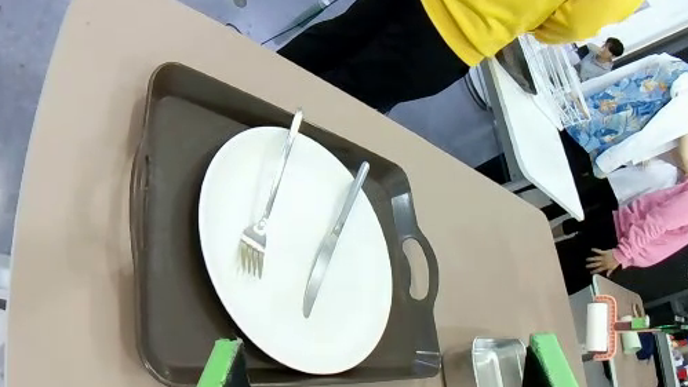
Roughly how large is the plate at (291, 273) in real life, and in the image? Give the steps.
Physical span ~ 25.1 cm
Edges: (266, 126), (324, 374)
Apparent span = sqrt((324 - 266)**2 + (374 - 126)**2) = 255 px
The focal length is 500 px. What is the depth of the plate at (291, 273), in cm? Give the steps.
Distance from the camera = focal length * physical span / apparent span = 500 * 25.1 / 255 = 49.2 cm
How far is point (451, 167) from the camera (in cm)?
88.4
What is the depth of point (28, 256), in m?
0.291
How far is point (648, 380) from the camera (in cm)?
235.6
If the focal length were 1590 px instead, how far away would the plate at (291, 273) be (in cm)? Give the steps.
Distance from the camera = focal length * physical span / apparent span = 1590 * 25.1 / 255 = 156.5 cm
